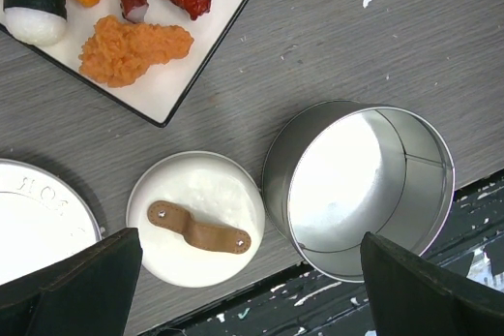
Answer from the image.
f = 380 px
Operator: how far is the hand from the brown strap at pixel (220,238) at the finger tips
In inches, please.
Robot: 5.3 in
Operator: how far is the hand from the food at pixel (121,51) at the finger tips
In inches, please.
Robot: 5.7 in
